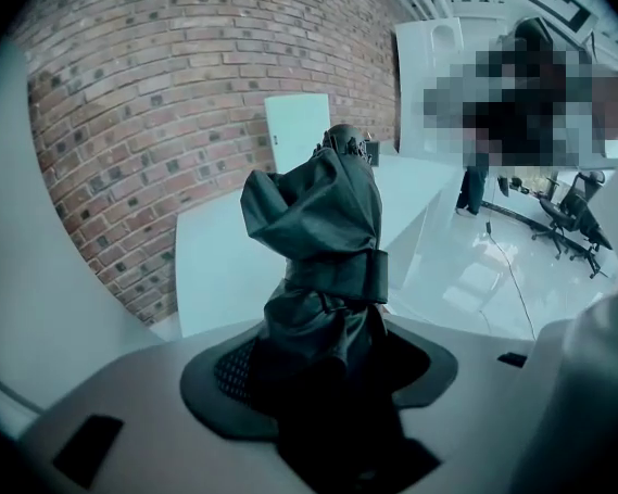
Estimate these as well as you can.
Depth-wise, which is further back, the spot at (246, 262) or the folded black umbrella @ (319, 218)? -> the spot at (246, 262)
Find the distance between the spot at (331, 111) and the camera. Measure in cm. No need to be exact. Say it as you would aloud. -> seventy-five centimetres
I'd like to know the distance between the folded black umbrella @ (319, 218) and the closing strap @ (347, 279). Measure in cm. No need to be exact. Say it as you would aloud. -> four centimetres
Let me check the distance from the spot at (246, 262) to the spot at (236, 195). Measure in cm. No need to be exact. Say it as you would aloud. -> forty-one centimetres
Any idea how far the spot at (315, 109) is from the spot at (227, 254)? Measure in cm. No need to be exact. Say it as you would aloud. -> sixty-two centimetres
Tell me the distance between the camera and the spot at (297, 264). Measure in cm. No need to be exact. Say it as you would aloud. -> ten centimetres
